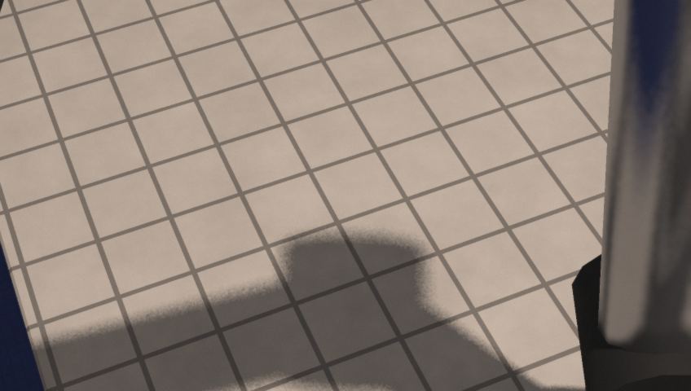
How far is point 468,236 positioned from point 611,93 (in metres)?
0.381

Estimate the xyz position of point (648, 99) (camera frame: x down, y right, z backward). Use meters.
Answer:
(-0.033, 0.103, -0.408)

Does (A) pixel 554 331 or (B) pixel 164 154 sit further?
(B) pixel 164 154

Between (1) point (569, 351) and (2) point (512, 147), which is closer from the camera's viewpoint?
(1) point (569, 351)

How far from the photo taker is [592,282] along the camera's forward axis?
22.05 inches

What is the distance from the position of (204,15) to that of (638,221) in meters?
0.574

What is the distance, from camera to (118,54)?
0.934m

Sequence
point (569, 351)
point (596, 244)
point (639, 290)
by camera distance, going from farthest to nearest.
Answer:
point (596, 244) → point (569, 351) → point (639, 290)

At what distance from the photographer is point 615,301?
1.663 feet

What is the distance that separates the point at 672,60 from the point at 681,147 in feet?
0.133

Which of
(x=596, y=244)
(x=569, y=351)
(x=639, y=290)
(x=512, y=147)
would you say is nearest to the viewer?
(x=639, y=290)

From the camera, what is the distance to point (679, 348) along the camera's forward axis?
1.685ft

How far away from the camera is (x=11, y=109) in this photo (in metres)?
0.897

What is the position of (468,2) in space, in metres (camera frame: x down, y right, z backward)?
(-0.156, 0.099, -0.964)

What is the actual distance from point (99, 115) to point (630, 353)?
497 mm

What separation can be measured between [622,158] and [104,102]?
0.542 metres

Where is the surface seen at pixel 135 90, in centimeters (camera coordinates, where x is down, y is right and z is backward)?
(-8.0, -15.9, -90.7)

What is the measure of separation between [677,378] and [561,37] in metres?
0.468

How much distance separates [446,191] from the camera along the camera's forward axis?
83.3 cm

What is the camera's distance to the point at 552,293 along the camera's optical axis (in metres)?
0.773

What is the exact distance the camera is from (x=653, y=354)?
517mm

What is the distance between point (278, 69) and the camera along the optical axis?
36.14 inches
